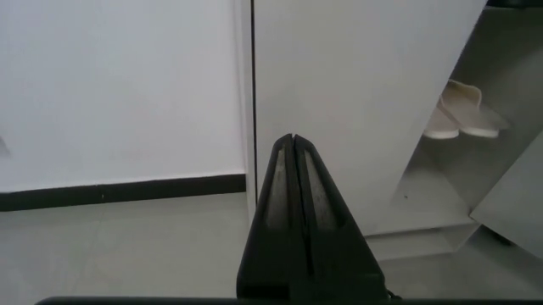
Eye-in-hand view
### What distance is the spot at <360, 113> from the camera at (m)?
0.390 m

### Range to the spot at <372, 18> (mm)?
303 mm

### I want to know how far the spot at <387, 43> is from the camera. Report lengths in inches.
12.9 in

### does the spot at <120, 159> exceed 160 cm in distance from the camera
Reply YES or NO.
NO

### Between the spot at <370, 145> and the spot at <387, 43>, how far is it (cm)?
16.1 cm

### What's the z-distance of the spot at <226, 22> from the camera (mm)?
586 mm

